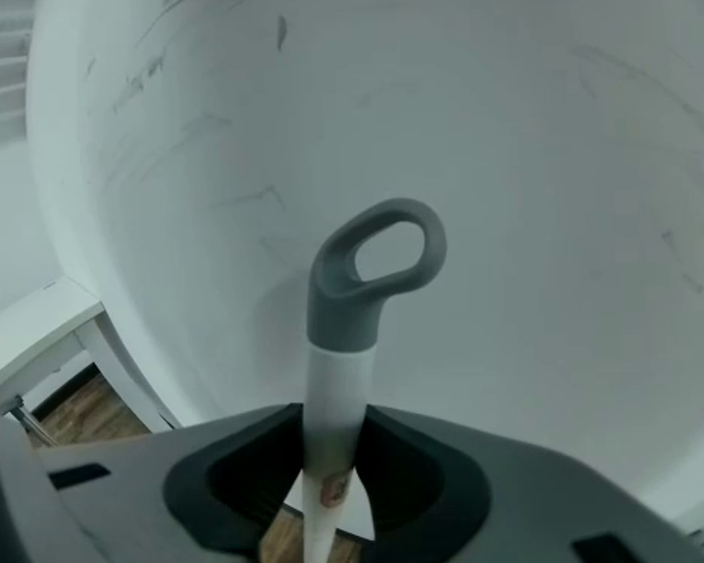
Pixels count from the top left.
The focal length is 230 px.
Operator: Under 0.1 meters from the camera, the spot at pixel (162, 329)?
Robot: No
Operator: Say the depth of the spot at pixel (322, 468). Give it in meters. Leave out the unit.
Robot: 0.082
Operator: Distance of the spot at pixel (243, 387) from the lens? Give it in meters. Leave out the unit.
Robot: 0.178
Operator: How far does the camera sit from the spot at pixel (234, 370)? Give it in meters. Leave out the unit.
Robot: 0.172
